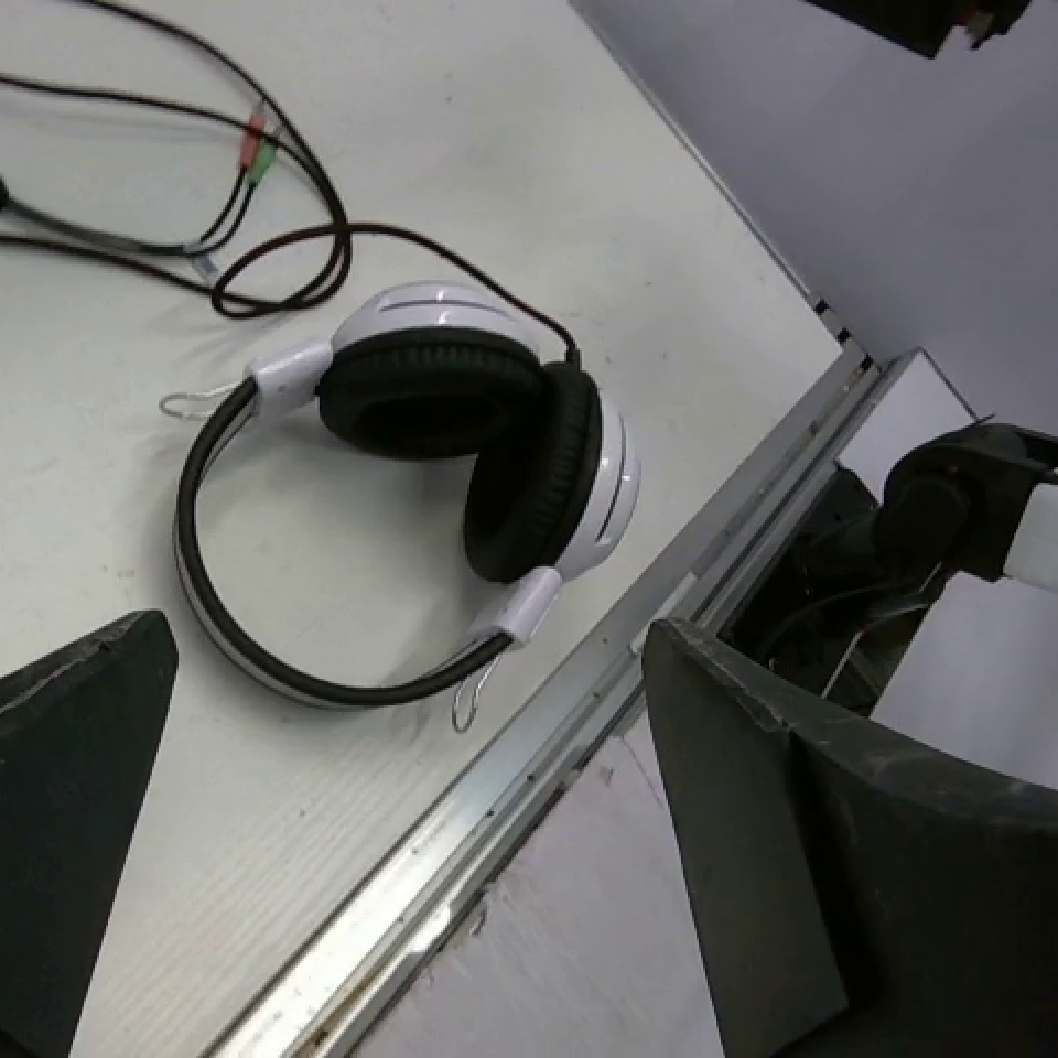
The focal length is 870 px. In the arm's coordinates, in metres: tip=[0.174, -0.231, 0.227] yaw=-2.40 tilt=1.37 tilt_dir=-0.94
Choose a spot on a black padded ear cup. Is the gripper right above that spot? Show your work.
Black padded ear cup: at (532, 483)
Where the gripper would land: (140, 803)
Offset right in the picture ≈ 0.122 m
Offset up in the picture ≈ 0.127 m
Picture right, in the arm's axes = (cos(yaw), sin(yaw)) = (cos(-2.40), sin(-2.40)) = (-0.737, -0.675)
Picture up, in the arm's axes = (-sin(yaw), cos(yaw)) = (0.675, -0.737)
Move = offset right × picture right + offset up × picture up = 0.122 × (-0.737, -0.675) + 0.127 × (0.675, -0.737) = (-0.004, -0.176) m
Goal = tip + move = (0.174, -0.231) + (-0.004, -0.176) = (0.170, -0.407) m
Distance to move = √((-0.004)² + (-0.176)²) = 0.176 m
Lined up (within 0.02 m)? 0.176 ≥ 0.02, so no
